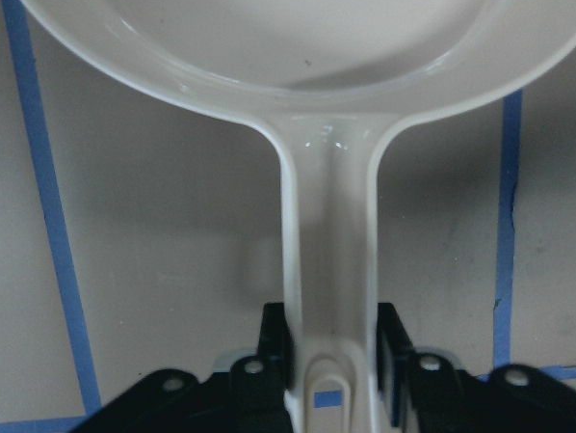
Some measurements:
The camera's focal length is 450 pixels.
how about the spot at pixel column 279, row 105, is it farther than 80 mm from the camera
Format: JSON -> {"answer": true}
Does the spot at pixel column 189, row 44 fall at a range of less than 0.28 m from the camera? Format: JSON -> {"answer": true}
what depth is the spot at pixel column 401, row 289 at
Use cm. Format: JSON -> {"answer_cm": 24.9}
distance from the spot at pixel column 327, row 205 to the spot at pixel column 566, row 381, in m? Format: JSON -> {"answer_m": 0.221}
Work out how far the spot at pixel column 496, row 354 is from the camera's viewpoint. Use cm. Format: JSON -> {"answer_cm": 26.1}
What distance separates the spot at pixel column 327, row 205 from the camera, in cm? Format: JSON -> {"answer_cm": 15.0}
